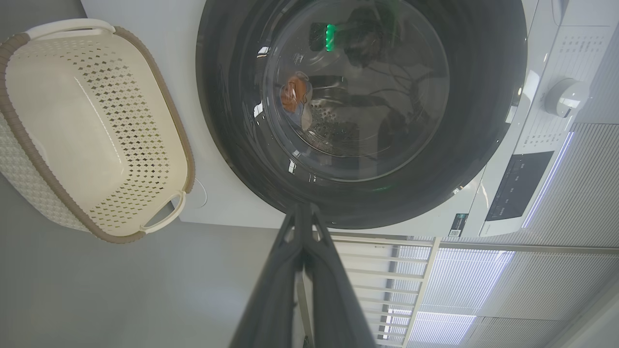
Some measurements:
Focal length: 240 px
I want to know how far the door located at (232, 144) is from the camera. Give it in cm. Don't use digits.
Thirty-eight centimetres.

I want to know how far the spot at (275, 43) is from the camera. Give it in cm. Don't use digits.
Thirty-four centimetres.

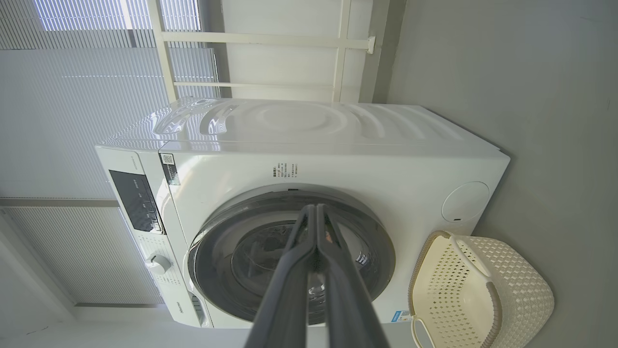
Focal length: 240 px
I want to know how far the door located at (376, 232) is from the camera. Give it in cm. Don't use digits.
Forty-four centimetres.

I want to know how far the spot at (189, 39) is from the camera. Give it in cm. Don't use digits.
Ninety-one centimetres.

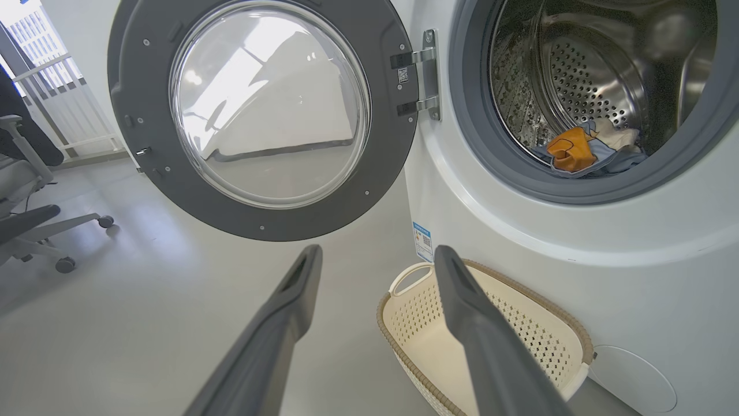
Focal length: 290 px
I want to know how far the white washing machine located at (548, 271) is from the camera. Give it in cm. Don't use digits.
Thirty-eight centimetres.

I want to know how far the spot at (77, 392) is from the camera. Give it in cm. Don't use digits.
Fifty-two centimetres.

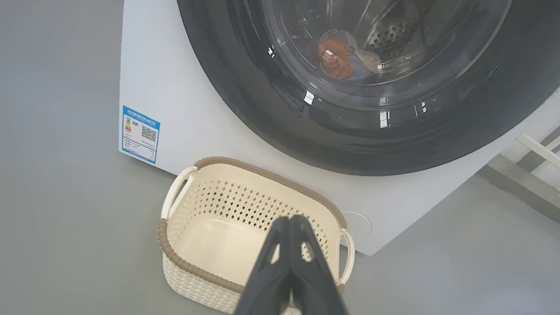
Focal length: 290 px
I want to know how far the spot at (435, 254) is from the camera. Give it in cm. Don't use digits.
Seventy-four centimetres.

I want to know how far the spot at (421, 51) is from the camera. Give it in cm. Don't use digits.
Thirty-seven centimetres.

